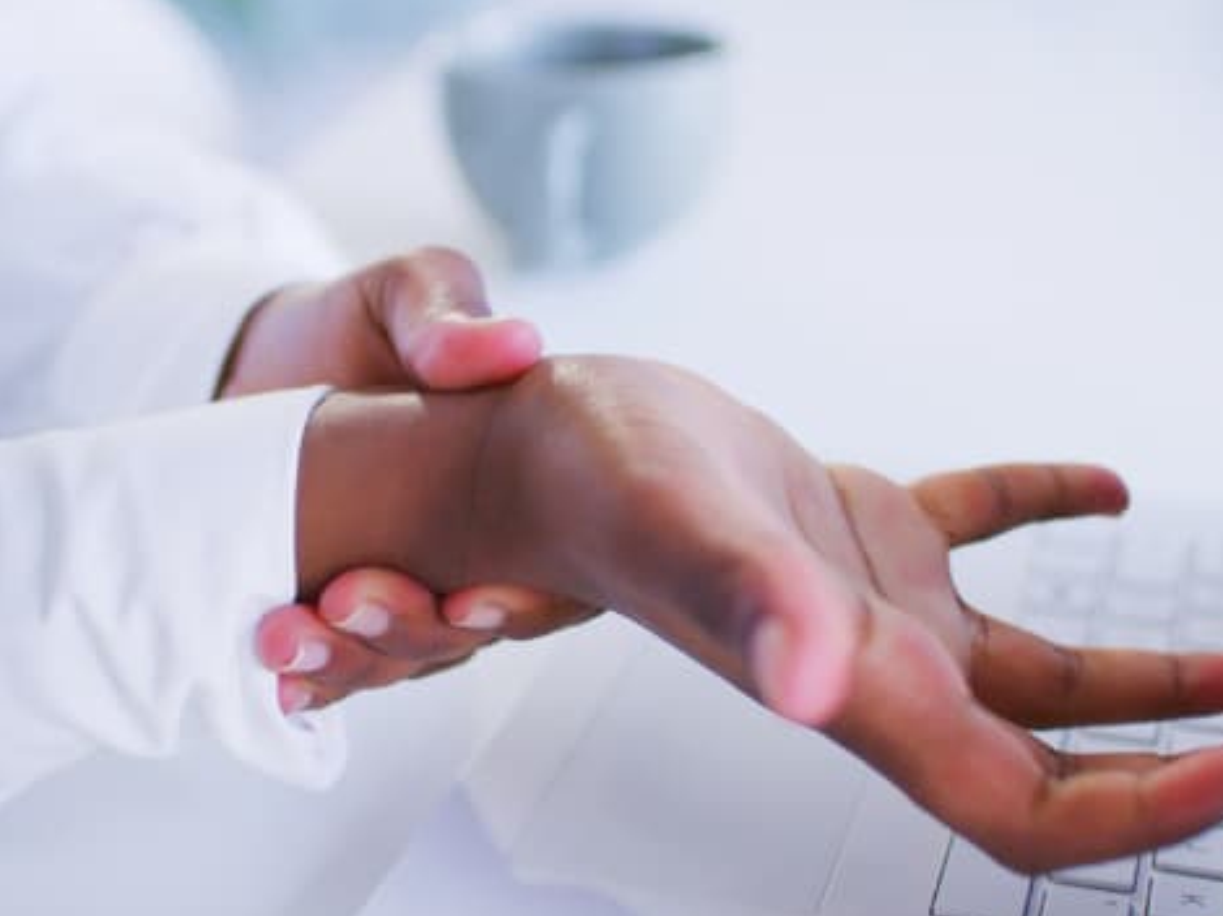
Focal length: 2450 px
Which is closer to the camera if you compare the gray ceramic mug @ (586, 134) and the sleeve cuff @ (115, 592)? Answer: Should be the sleeve cuff.
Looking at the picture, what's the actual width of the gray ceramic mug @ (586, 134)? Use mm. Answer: About 91 millimeters, judging by the image.
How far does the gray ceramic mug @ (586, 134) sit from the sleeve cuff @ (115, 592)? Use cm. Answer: The distance is about 32.9 centimeters.
